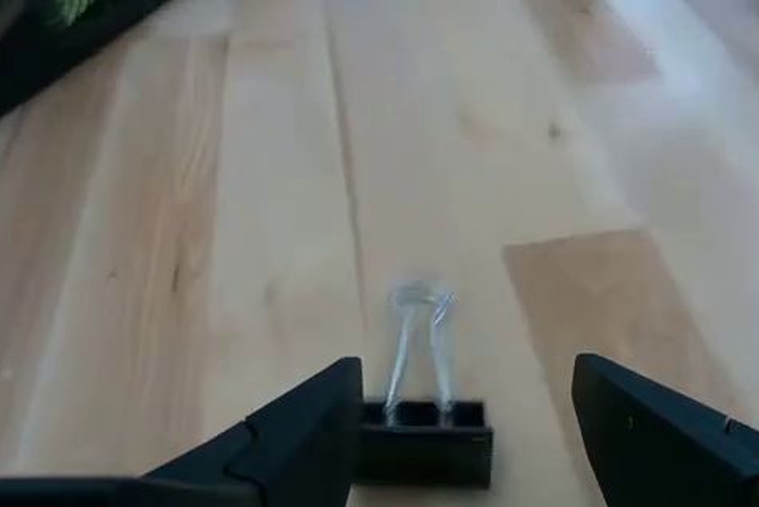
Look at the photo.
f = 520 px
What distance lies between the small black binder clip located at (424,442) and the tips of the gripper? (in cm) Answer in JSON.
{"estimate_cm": 1.8}
